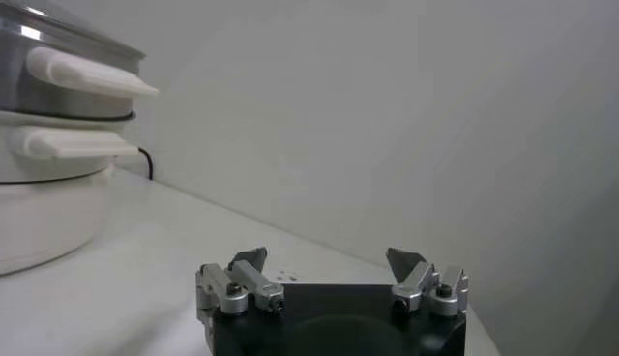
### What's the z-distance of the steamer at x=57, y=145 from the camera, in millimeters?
238

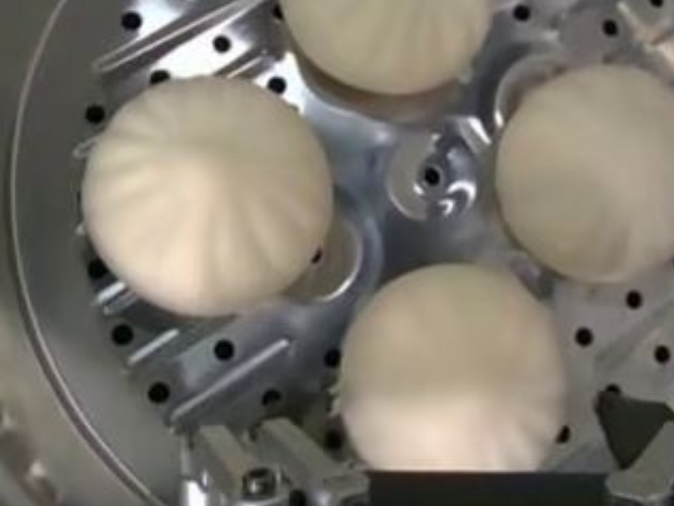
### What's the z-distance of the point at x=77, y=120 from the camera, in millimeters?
252

